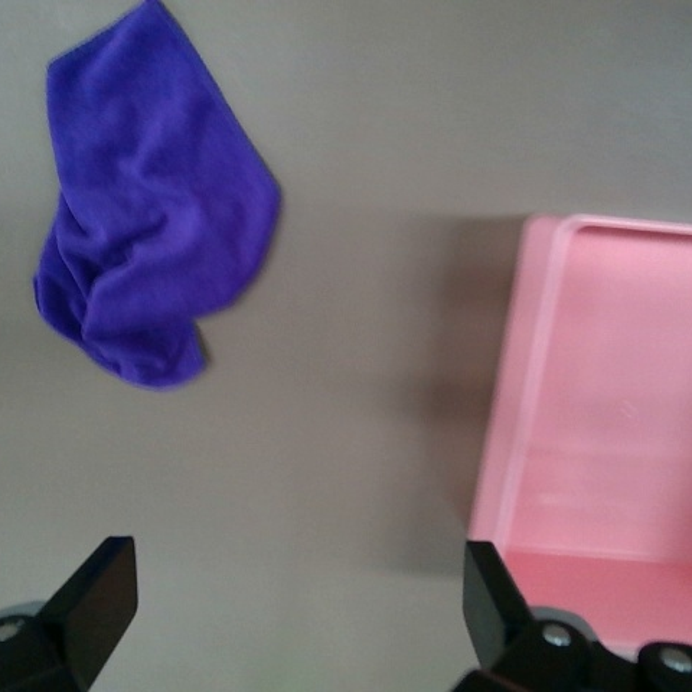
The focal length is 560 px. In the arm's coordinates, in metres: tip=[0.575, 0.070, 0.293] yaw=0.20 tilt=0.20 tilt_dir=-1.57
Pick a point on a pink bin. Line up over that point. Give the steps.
Pink bin: at (637, 505)
Spot straight below the gripper: (339, 308)
Gap right in the image ≈ 0.263 m
Gap up in the image ≈ -0.178 m
Image right, in the arm's axes = (cos(yaw), sin(yaw)) = (cos(0.20), sin(0.20)) = (0.980, 0.199)
Image up, in the arm's axes = (-sin(yaw), cos(yaw)) = (-0.199, 0.980)
Move = gap right × image right + gap up × image up = 0.263 × (0.980, 0.199) + (-0.178) × (-0.199, 0.980) = (0.293, -0.122) m
Target = tip + move = (0.575, 0.070) + (0.293, -0.122) = (0.868, -0.052) m
Distance to move = √(0.293² + (-0.122)²) = 0.317 m
Already lined up (within 0.02 m)? 0.317 ≥ 0.02, so no
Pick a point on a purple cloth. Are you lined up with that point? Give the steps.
Purple cloth: at (170, 198)
Spot straight below the gripper: (339, 308)
Gap right in the image ≈ -0.125 m
Gap up in the image ≈ 0.087 m
Image right, in the arm's axes = (cos(yaw), sin(yaw)) = (cos(0.20), sin(0.20)) = (0.980, 0.199)
Image up, in the arm's axes = (-sin(yaw), cos(yaw)) = (-0.199, 0.980)
Move = gap right × image right + gap up × image up = -0.125 × (0.980, 0.199) + 0.087 × (-0.199, 0.980) = (-0.140, 0.060) m
Target = tip + move = (0.575, 0.070) + (-0.140, 0.060) = (0.435, 0.130) m
Distance to move = √((-0.140)² + 0.060²) = 0.152 m
Lined up (within 0.02 m)? 0.152 ≥ 0.02, so no
